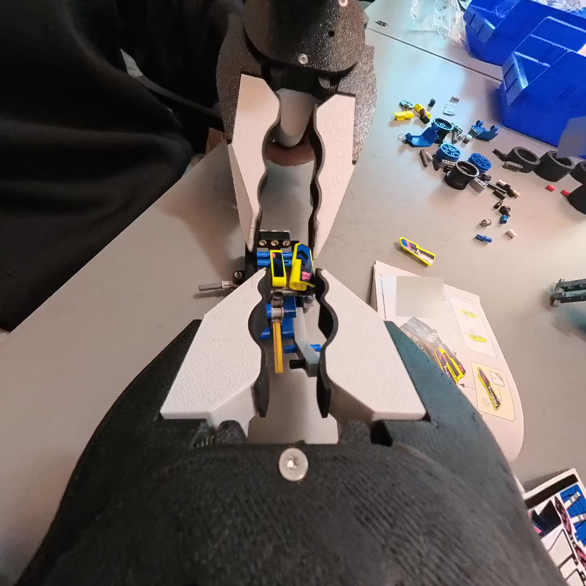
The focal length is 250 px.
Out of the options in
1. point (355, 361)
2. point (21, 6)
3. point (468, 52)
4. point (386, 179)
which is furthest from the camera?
point (468, 52)

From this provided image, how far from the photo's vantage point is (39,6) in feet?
0.514

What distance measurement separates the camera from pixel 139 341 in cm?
16.1

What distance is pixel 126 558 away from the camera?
0.039 metres

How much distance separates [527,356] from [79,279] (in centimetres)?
35.8

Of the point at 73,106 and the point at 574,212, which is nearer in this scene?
the point at 73,106

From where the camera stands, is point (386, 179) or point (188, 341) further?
point (386, 179)

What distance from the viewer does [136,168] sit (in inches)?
9.38

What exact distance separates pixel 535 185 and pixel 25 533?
1.957 feet

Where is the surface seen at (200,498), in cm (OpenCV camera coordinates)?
(-1.7, 3.8, 4.5)

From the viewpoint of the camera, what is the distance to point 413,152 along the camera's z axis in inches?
13.35

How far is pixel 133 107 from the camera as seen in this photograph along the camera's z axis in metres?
0.231

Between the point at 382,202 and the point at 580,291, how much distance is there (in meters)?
0.201

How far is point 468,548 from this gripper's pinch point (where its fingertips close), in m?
0.129

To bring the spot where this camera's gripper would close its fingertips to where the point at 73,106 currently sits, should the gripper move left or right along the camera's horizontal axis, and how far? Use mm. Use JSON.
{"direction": "left", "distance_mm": 172}

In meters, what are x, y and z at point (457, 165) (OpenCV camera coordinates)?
(0.209, -0.162, 0.312)

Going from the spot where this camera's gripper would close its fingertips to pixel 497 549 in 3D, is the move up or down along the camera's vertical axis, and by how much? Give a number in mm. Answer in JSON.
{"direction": "down", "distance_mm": 56}

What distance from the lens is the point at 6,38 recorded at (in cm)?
15.0

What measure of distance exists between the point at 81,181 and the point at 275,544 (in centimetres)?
27.5

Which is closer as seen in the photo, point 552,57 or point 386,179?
point 386,179

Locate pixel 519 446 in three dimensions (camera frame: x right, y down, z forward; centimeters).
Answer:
(14.6, 9.9, 15.8)

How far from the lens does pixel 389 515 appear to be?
43 mm

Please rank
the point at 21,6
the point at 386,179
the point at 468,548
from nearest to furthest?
1. the point at 468,548
2. the point at 21,6
3. the point at 386,179

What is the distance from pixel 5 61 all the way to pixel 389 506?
0.291m

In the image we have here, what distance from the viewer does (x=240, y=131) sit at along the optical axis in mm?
149

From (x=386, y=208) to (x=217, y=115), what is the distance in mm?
264

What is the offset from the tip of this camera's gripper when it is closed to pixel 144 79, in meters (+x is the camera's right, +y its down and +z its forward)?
(-0.180, -0.244, 0.145)
